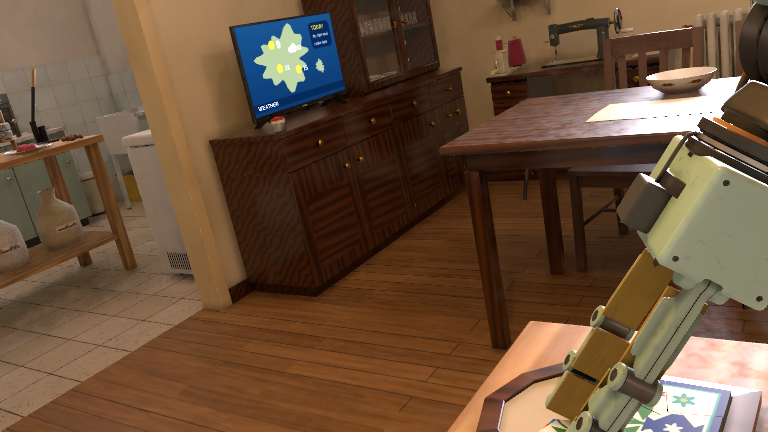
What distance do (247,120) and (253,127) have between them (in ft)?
0.39

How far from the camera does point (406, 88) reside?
363.7cm

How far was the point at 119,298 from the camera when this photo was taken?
3.59m

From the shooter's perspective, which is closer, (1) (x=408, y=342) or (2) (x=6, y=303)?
(1) (x=408, y=342)

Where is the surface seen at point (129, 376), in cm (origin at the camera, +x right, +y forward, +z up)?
(-104.8, 264.7, -66.1)

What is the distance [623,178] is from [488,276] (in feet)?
2.46

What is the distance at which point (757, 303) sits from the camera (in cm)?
43.4

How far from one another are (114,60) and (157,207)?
10.606 ft

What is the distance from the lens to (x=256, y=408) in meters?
2.23

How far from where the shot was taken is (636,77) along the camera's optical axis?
3256 millimetres

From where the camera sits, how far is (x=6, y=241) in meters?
3.61

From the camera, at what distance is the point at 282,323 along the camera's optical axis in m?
2.86

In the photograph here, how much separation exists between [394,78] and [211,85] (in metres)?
1.16

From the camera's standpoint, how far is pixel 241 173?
302.1 cm

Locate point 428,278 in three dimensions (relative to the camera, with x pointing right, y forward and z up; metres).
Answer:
(0.210, 3.026, -0.294)

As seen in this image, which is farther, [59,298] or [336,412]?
[59,298]

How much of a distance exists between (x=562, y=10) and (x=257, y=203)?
216.3cm

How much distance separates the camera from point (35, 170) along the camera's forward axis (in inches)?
201.92

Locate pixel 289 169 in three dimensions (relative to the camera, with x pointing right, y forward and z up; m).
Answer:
(-0.419, 2.853, 0.206)

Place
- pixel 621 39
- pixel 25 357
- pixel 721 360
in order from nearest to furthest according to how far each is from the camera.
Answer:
pixel 721 360 → pixel 621 39 → pixel 25 357

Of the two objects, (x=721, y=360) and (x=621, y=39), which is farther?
(x=621, y=39)

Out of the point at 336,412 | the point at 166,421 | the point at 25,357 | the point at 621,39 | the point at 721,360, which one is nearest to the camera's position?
the point at 721,360

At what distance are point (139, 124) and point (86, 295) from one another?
206.6 cm
